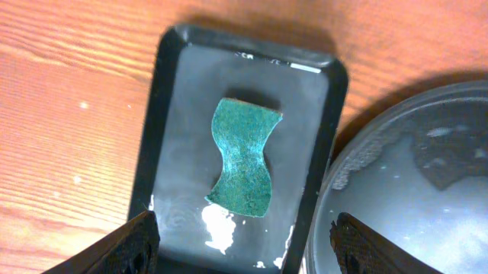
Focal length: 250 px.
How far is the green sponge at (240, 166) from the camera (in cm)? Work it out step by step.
Real span ≈ 11.4 cm
Edges: (234, 211), (249, 104)
Span in the image = √((249 - 234)² + (211 - 104)²) = 108 px
Distance from the camera = focal length · real span / span in the image = 250 · 11.4 / 108 = 26.4 cm
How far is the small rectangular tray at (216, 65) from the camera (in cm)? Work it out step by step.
Real span ≈ 18.9 cm
Edges: (142, 142), (321, 179)
Span in the image = √((321 - 142)² + (179 - 142)²) = 183 px
Distance from the camera = focal length · real span / span in the image = 250 · 18.9 / 183 = 25.8 cm
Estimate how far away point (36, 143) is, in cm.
29.8
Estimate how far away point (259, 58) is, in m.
0.272
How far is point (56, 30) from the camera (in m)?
0.285
